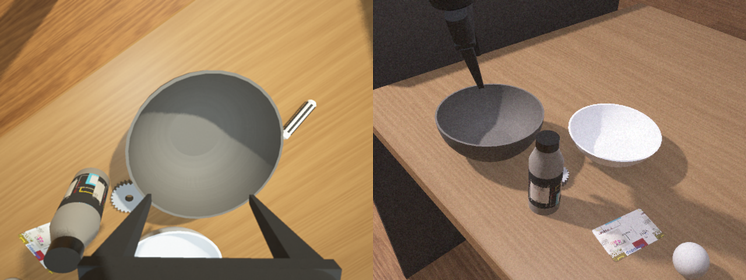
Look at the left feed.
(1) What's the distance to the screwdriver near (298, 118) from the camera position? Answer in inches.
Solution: 12.4
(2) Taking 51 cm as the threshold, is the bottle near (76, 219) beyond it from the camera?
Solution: nope
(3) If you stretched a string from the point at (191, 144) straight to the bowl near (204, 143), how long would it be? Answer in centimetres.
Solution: 1.8
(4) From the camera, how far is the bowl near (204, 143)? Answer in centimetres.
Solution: 31.5
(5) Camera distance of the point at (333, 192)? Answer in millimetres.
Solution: 394
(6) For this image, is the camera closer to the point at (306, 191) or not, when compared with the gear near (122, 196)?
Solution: nope
